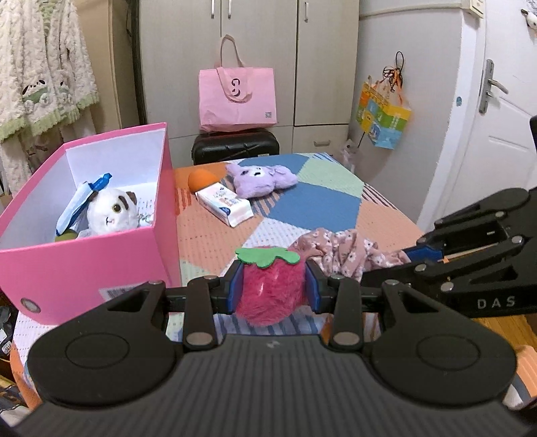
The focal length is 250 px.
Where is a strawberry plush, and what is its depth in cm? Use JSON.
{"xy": [270, 285], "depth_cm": 13.9}
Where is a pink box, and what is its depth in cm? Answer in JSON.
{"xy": [101, 255], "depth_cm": 14.9}
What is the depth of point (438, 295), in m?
0.097
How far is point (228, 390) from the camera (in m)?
0.041
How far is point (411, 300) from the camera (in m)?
0.081
